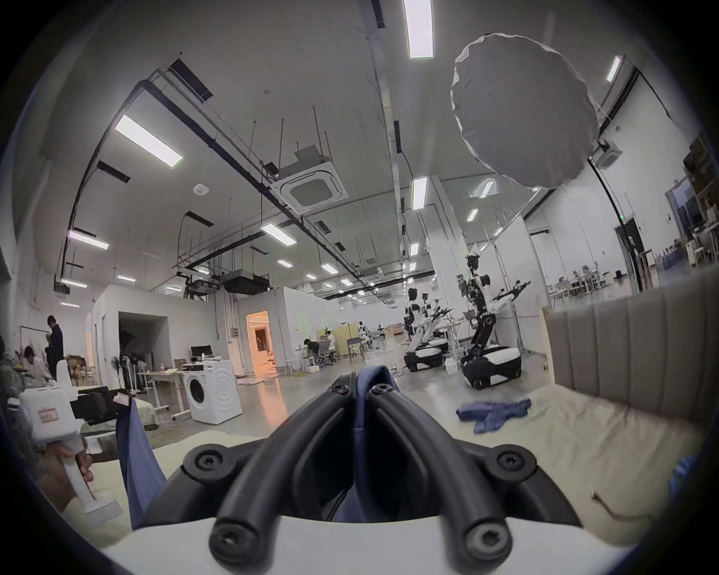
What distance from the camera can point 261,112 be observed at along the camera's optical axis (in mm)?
3105

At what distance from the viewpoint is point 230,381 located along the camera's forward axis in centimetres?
252.9

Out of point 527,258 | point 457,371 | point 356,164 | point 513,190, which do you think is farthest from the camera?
point 513,190

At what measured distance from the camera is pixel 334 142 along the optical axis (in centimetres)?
442.6

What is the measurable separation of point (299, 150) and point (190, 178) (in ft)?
9.79

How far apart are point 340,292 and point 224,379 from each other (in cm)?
662.3

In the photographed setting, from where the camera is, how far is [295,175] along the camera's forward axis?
9.420 ft

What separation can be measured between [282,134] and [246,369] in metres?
7.84

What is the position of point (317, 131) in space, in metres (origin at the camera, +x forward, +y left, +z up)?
(3.962, 0.947, 3.558)

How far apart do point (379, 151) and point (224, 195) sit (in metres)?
4.58

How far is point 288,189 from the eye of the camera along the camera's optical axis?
3.11m

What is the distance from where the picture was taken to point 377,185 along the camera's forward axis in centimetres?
637.1

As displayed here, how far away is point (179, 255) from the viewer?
671.5 centimetres

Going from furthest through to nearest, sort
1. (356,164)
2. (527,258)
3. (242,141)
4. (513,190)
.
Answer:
1. (513,190)
2. (356,164)
3. (242,141)
4. (527,258)

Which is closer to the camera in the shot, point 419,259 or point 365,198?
point 365,198

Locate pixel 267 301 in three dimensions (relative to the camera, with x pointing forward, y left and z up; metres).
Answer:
(7.724, 3.549, -0.507)

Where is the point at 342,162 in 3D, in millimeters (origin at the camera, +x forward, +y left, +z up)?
(5180, 460, 3428)

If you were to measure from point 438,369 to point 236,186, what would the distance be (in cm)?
659.0

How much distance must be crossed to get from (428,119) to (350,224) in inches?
194.56

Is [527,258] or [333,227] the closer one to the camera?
[527,258]

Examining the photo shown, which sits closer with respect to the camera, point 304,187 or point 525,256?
point 525,256

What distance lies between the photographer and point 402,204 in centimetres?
705.0

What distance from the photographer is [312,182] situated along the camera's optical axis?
3.10m
